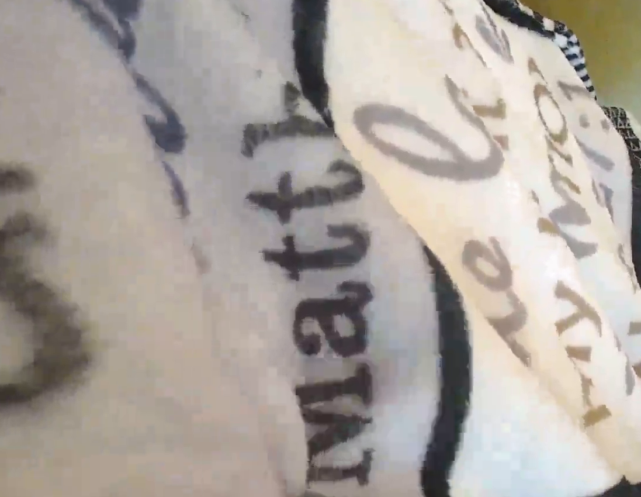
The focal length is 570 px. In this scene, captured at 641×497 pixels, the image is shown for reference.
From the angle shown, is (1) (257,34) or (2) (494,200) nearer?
(1) (257,34)

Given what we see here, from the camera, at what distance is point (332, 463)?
0.12m

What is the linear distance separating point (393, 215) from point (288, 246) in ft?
0.10

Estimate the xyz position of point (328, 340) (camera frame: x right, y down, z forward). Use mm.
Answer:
(3, 20, 125)

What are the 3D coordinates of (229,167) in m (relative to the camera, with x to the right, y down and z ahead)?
(-0.019, -0.018, 0.122)

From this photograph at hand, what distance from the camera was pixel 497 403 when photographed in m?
0.14

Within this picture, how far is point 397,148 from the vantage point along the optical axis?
0.18m

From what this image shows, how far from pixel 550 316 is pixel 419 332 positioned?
0.09 m

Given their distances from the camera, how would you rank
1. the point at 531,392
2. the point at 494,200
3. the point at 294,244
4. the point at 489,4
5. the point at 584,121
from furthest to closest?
1. the point at 584,121
2. the point at 489,4
3. the point at 494,200
4. the point at 531,392
5. the point at 294,244

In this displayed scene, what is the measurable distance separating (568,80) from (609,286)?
160 millimetres

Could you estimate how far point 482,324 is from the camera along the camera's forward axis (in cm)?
14.7

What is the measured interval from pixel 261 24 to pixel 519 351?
4.92 inches

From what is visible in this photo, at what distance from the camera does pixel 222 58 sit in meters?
0.13

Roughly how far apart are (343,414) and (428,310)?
32mm

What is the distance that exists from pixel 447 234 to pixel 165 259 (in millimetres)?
111

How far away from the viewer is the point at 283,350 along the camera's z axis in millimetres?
119

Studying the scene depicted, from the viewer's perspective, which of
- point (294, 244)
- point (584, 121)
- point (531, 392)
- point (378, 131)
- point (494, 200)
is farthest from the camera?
point (584, 121)

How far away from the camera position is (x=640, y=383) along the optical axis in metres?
0.24

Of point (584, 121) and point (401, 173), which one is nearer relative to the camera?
point (401, 173)

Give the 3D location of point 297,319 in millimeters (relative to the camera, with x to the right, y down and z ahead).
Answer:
(-4, 15, 123)

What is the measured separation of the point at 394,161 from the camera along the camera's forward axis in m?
0.18

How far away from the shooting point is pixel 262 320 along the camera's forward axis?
117 mm

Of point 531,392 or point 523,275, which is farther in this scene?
point 523,275
